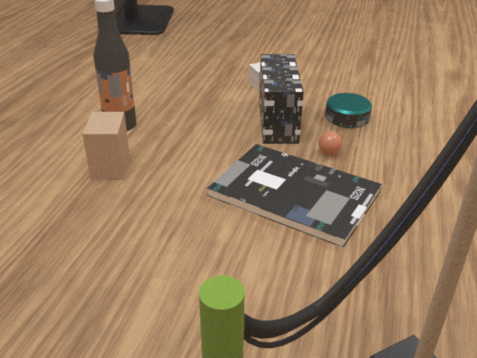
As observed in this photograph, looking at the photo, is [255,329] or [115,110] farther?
[115,110]

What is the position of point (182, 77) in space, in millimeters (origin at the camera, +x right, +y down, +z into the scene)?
(-121, -220, 1176)

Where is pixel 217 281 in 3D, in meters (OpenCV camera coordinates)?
(-0.014, 0.066, 0.346)

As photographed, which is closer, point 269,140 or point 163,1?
point 269,140

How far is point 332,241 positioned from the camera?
0.739 meters

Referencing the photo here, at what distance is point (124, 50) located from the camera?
91.5cm

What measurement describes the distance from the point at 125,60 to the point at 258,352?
0.552 metres

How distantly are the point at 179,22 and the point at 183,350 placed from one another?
42.25 inches

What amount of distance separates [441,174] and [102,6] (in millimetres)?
661

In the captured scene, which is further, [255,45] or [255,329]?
[255,45]

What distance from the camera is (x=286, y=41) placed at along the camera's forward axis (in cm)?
136.1

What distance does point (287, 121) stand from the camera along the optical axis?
927mm

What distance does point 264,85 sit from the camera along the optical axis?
0.912 meters

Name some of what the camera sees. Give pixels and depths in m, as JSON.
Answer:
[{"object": "can", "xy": [348, 110], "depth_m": 0.985}, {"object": "box", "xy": [280, 98], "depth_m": 0.902}]

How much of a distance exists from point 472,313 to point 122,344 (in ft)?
1.337

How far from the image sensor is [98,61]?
90.7 centimetres

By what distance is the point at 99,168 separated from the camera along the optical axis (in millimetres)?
845

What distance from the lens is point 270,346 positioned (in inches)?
15.54
